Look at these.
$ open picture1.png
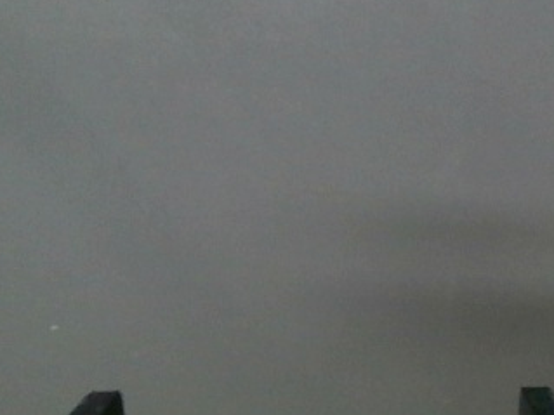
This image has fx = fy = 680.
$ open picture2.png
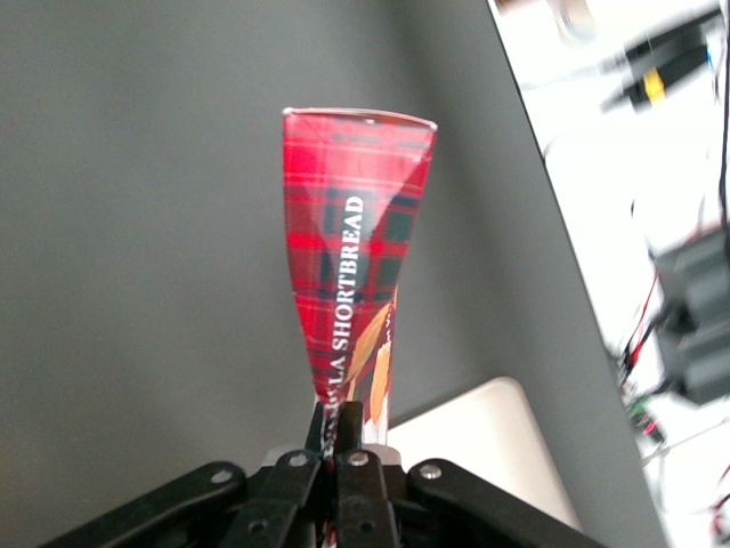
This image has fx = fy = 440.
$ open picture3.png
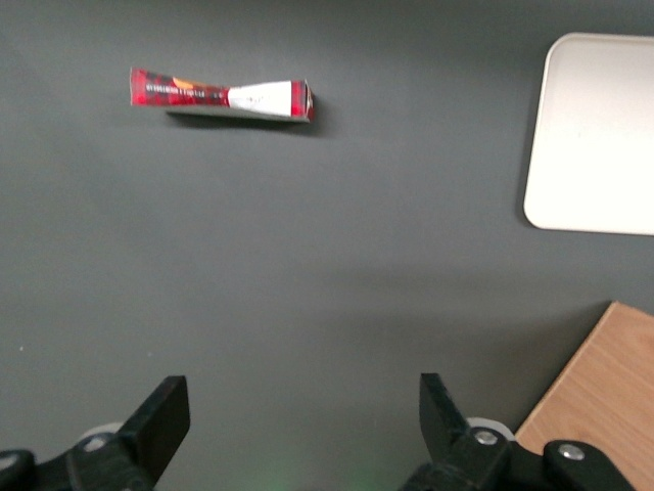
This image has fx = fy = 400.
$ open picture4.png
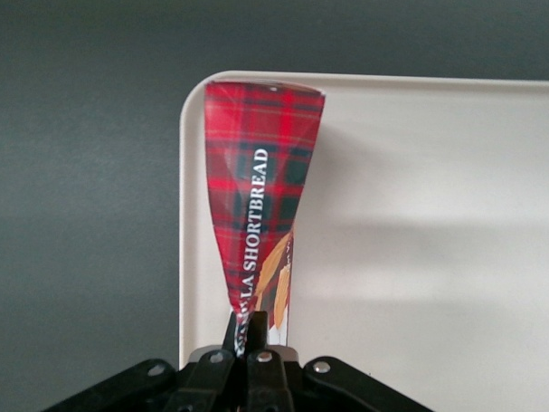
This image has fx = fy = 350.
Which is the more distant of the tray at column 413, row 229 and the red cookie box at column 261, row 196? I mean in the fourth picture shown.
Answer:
tray
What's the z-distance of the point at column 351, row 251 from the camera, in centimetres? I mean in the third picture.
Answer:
61.1
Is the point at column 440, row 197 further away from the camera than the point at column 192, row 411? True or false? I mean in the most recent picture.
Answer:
true
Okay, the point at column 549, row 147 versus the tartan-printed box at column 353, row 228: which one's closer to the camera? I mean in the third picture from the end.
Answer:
tartan-printed box at column 353, row 228
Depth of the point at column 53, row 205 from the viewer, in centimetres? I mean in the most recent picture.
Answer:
24.4
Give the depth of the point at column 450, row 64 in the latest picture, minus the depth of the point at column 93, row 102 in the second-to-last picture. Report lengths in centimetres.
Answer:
-33.2
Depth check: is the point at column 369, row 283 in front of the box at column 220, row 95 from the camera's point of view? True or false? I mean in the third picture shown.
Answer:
false
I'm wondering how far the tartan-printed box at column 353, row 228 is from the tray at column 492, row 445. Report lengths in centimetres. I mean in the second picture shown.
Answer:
66.5
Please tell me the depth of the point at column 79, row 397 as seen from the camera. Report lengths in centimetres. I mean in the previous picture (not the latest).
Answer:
67.5
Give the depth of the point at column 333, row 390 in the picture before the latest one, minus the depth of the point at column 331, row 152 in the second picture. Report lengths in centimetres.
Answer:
54.7
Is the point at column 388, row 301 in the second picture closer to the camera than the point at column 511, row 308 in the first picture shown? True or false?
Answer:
true
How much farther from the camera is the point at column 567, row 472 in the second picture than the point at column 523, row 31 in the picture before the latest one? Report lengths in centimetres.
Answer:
17.3
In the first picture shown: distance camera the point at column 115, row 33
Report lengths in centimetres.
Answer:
61.4
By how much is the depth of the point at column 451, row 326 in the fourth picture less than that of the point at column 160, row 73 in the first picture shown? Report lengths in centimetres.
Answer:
36.8
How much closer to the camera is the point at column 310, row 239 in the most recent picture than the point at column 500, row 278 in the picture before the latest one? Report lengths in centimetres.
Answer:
37.1
